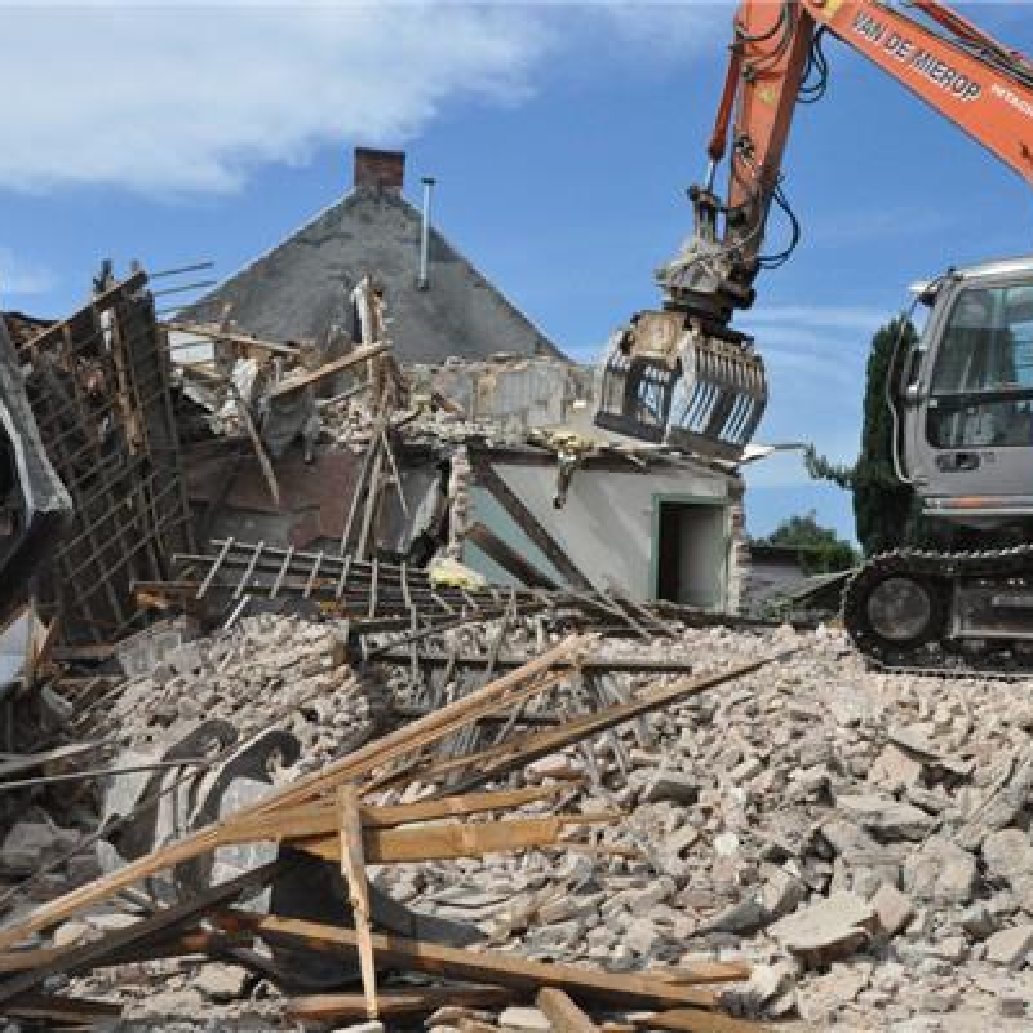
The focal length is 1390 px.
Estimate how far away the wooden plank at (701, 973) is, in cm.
470.3
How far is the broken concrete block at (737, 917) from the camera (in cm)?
543.8
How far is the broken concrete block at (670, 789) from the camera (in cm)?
665.2
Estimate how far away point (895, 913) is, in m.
5.527
